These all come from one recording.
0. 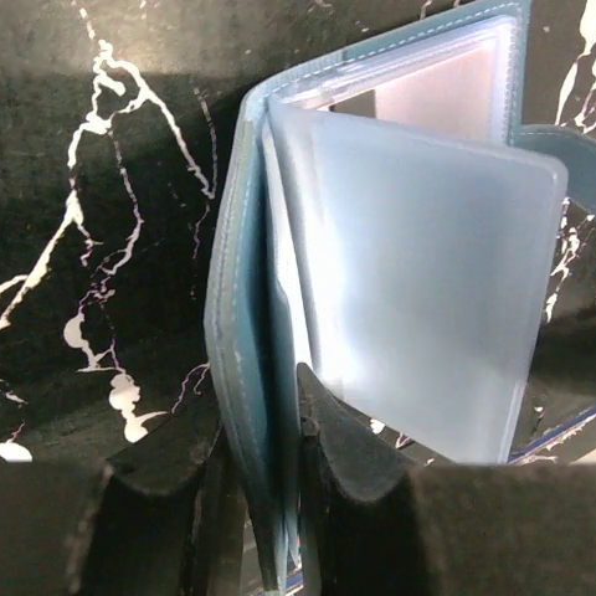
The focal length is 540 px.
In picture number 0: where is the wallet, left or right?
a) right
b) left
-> a
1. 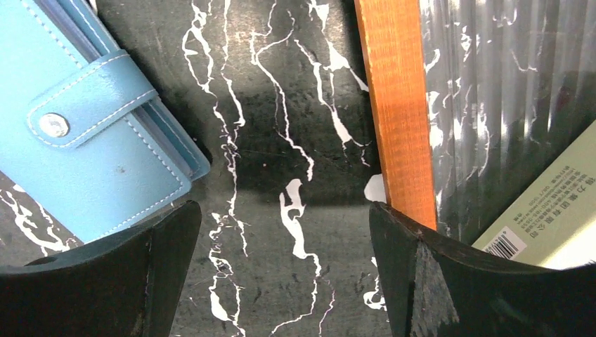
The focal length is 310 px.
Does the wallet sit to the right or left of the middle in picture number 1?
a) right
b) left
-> b
